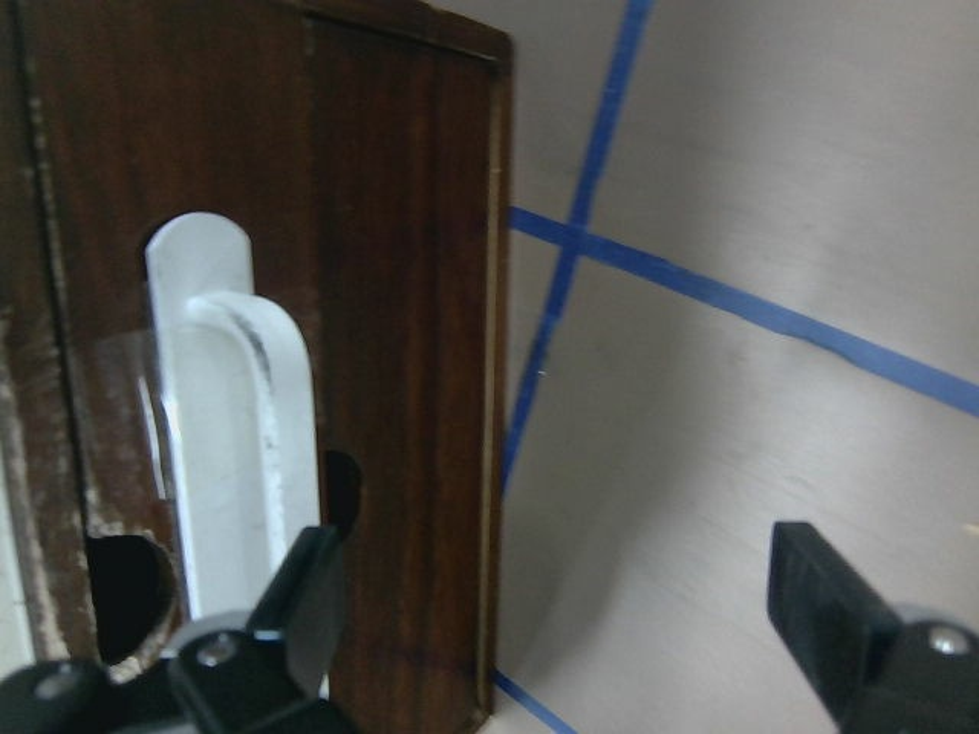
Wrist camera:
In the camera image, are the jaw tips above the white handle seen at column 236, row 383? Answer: No.
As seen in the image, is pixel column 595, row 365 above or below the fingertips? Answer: Above.
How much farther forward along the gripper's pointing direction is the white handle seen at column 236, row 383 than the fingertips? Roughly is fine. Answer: 0.05 m.
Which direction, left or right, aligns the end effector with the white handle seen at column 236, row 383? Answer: Left.
